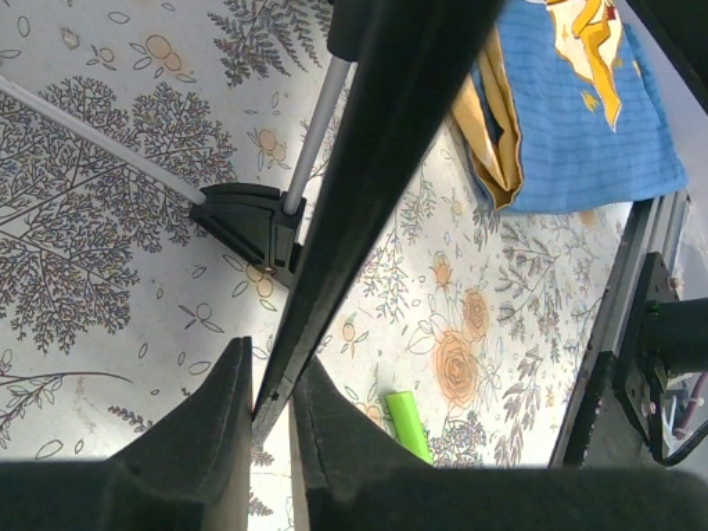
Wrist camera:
I need to move sideways to line up with the green marker, and the move is 6 cm to the right.
From the viewpoint of this photo, the green marker is 28 cm away.
